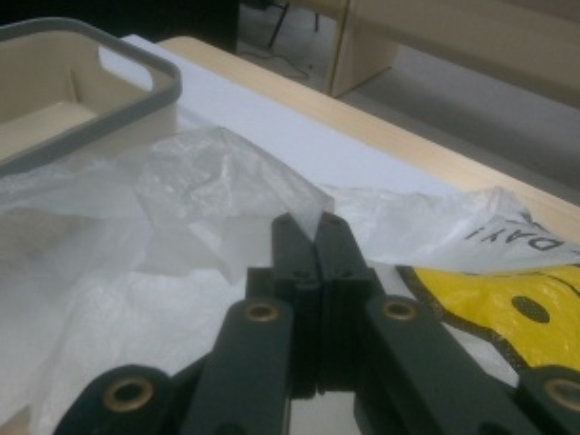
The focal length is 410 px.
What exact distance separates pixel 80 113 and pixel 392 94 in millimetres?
1855

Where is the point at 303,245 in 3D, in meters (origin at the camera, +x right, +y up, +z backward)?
(0.003, -0.006, -0.093)

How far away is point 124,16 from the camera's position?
1.056 metres

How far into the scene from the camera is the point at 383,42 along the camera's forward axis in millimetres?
2012

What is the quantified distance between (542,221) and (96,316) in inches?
16.07

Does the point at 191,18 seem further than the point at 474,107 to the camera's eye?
No

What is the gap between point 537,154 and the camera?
5.980 feet

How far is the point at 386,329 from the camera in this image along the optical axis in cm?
6.5

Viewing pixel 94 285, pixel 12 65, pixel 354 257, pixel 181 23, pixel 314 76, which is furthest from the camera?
pixel 314 76

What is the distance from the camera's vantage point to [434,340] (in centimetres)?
6.3

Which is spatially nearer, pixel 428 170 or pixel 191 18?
pixel 428 170

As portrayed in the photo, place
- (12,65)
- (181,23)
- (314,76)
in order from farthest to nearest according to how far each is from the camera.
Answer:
(314,76) → (181,23) → (12,65)

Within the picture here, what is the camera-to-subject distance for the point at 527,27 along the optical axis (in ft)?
4.372

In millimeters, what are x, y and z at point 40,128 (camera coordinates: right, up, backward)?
(-256, 92, -410)

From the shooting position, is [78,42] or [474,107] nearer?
[78,42]

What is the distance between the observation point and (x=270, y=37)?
7.444 feet

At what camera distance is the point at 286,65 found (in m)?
2.075

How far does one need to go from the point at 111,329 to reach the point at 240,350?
0.240 metres

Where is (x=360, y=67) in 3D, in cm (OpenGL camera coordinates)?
(33.1, 71.0, -196.8)

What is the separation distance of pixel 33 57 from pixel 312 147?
0.979 feet

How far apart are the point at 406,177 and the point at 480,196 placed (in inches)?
4.68

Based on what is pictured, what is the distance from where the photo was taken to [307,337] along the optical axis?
0.078 metres

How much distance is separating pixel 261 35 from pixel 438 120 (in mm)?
1074
